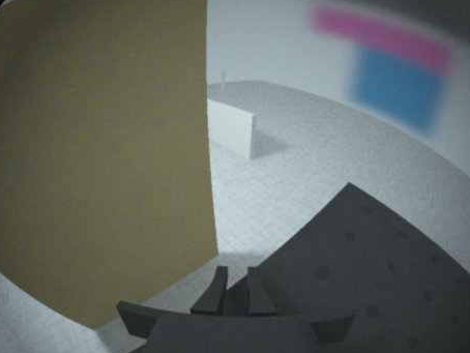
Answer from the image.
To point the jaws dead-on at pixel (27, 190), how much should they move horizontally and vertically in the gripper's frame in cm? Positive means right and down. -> -41.7, -5.2
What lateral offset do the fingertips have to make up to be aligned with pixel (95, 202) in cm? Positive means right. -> -32.7
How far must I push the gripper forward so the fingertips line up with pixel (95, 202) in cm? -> 21.2
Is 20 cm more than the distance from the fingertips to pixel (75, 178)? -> No.
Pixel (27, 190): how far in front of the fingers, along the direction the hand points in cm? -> 8.1
